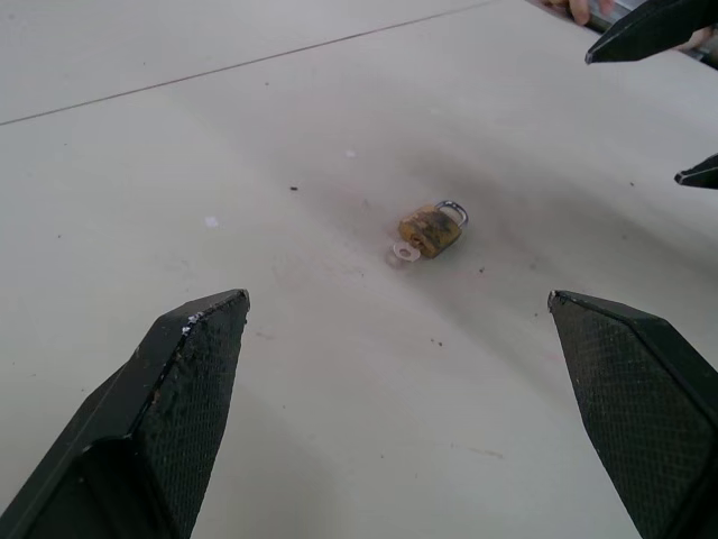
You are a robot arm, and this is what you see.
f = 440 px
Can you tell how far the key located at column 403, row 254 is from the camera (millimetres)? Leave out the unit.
206
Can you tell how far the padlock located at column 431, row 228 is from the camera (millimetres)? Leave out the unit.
211
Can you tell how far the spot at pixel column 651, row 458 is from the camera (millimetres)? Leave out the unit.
66
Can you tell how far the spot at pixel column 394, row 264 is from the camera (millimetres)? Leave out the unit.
201
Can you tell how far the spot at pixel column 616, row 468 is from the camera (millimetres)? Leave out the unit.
75
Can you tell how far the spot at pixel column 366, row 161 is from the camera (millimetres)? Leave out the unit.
243
